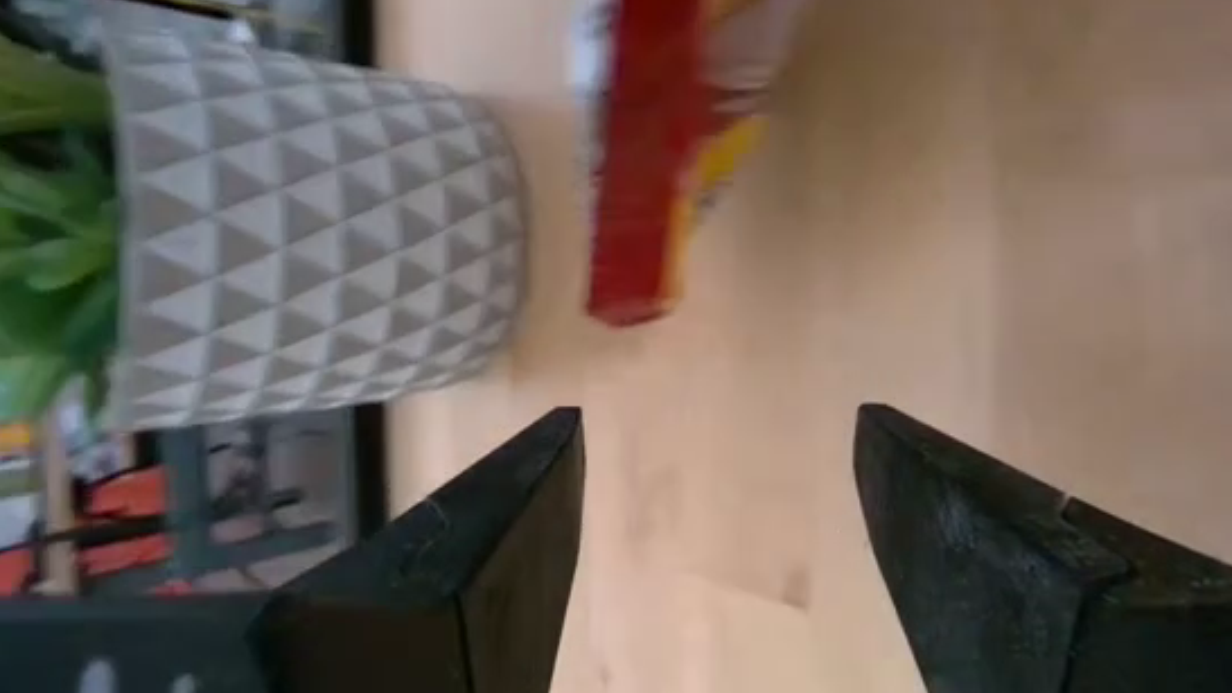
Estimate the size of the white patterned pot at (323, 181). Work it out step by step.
Physical size ≈ 12.1 cm
Edges: (125, 231), (522, 226)
Size in pixels = √((522 − 125)² + (231 − 226)²) = 397 px
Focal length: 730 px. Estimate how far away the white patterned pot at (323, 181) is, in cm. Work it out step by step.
Depth = focal length × physical size / size in pixels = 730 × 12.1 / 397 = 22.2 cm
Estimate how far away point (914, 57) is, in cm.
16.4
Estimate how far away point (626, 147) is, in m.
0.122
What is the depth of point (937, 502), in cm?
8.3
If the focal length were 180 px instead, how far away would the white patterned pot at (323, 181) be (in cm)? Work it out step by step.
Depth = focal length × physical size / size in pixels = 180 × 12.1 / 397 = 5.5 cm
